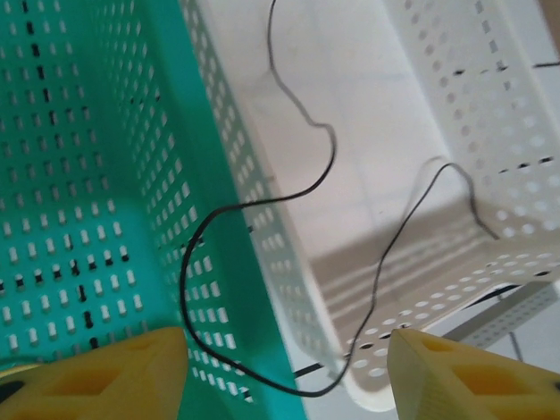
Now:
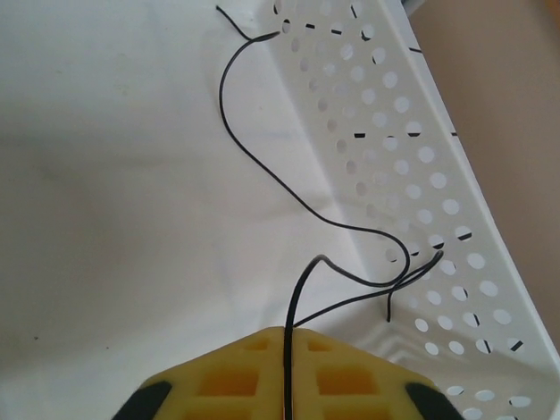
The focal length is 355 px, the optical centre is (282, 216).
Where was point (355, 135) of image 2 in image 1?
[456, 72]
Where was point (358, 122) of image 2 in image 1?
[458, 62]
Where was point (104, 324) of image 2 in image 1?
[295, 195]
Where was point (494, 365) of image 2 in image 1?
[555, 238]
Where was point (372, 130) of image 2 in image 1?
[469, 67]
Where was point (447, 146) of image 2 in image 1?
[528, 76]
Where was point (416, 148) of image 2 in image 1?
[503, 79]
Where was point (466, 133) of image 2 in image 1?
out of view
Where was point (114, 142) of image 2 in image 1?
[291, 88]
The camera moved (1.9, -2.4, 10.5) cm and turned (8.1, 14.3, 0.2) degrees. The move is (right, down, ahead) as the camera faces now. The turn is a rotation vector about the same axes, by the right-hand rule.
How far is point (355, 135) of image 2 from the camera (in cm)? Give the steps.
In image 1: (456, 72)
Lens distortion: small
Without the rotation = (456, 72) rotated by (-8.1, -14.3, -0.2) degrees = (351, 136)
Shift in x = 351 − 355 = -4 px, too small to triangulate
Depth by eye ≈ 21.6 cm
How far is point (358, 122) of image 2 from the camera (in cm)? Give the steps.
In image 1: (458, 62)
Lens distortion: small
Without the rotation = (458, 62) rotated by (-8.1, -14.3, -0.2) degrees = (352, 128)
Shift in x = 352 − 358 = -6 px, too small to triangulate
Depth by eye ≈ 21.3 cm
